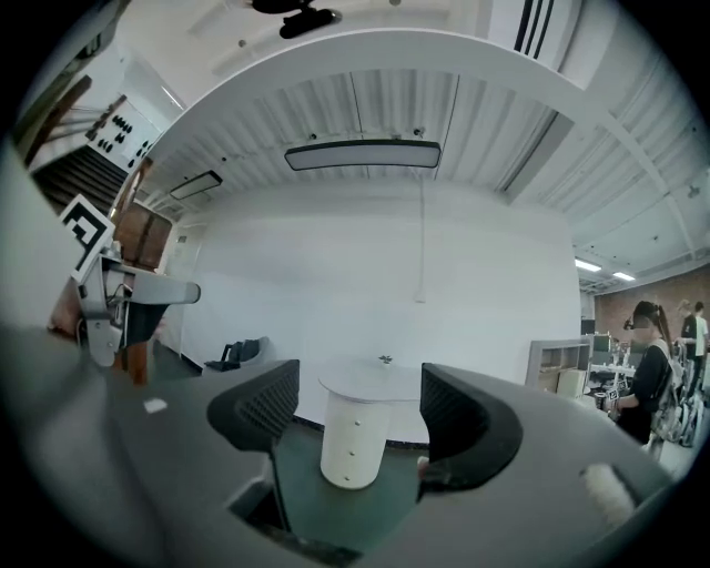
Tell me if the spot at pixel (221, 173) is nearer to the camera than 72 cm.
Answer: nope
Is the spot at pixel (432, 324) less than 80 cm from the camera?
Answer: nope
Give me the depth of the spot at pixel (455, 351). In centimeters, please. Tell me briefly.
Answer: From the lens, the spot at pixel (455, 351) is about 114 cm away.
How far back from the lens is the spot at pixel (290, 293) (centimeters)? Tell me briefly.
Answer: From where the picture was taken, the spot at pixel (290, 293) is about 145 cm away.
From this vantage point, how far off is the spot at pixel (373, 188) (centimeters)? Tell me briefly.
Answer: The spot at pixel (373, 188) sits 156 cm from the camera.
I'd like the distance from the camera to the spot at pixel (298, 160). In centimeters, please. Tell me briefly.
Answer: The estimated depth of the spot at pixel (298, 160) from the camera is 108 cm.
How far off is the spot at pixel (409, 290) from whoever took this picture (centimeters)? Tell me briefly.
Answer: In this image, the depth of the spot at pixel (409, 290) is roughly 130 cm.
